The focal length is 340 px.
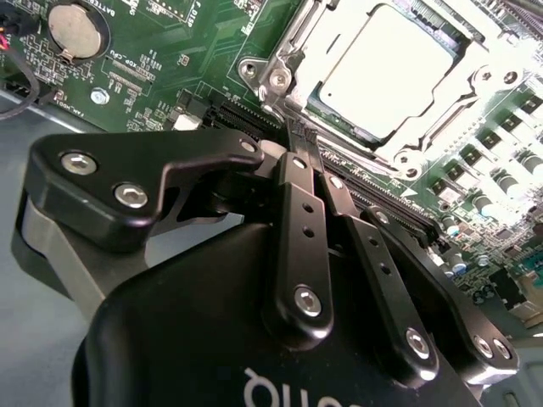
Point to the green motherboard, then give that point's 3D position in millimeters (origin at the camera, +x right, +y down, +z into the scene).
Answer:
(170, 52), at (-42, -64, 142)

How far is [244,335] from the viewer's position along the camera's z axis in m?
0.064

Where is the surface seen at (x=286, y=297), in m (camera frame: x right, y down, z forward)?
(0.003, 0.019, 0.067)

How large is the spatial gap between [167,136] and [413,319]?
0.082m

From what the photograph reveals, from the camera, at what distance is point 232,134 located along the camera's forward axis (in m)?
0.119

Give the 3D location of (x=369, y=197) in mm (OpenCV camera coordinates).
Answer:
(53, -3, 179)

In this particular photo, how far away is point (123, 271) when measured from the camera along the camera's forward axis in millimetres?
72

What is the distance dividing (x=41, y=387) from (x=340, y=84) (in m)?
0.312

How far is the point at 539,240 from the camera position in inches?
7.74

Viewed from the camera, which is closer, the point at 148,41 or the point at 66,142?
the point at 66,142

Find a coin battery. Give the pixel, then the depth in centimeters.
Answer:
[75, 28], 13.2 centimeters

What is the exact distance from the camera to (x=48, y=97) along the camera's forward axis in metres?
0.151

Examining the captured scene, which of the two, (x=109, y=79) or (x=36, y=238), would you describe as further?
(x=109, y=79)

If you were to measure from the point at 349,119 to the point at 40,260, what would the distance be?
0.124 meters

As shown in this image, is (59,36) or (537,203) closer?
(59,36)

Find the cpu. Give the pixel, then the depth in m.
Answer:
[385,68], 0.135 m

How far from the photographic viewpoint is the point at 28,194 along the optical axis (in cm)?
7.4

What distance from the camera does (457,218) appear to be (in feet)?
0.620

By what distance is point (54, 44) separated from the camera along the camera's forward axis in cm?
13.7

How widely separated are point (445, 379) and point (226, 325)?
0.180ft
